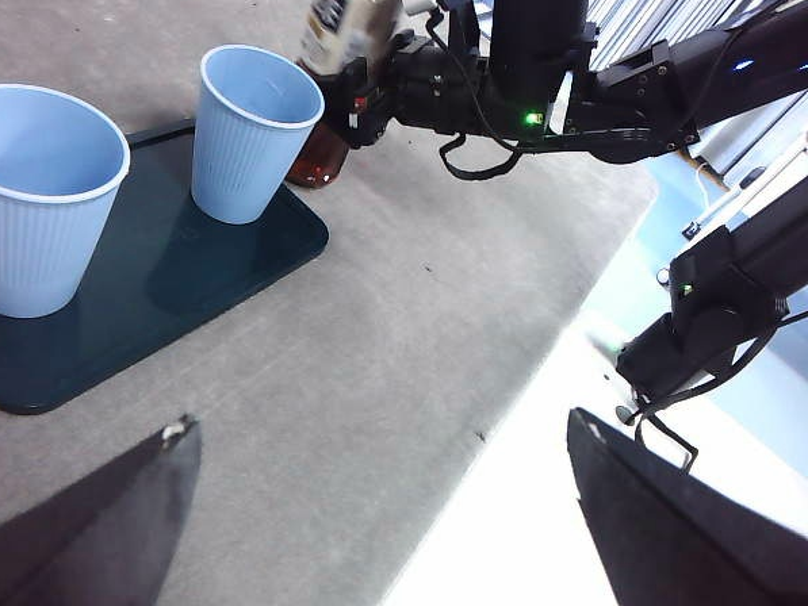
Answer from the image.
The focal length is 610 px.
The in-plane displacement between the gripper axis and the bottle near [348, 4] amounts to 2.6cm left and 10.2cm up.
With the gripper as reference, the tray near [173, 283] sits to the left.
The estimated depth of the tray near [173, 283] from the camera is 41.1cm.
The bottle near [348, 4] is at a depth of 42.5cm.
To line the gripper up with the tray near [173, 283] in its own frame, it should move 14.2cm left and 7.4cm down.
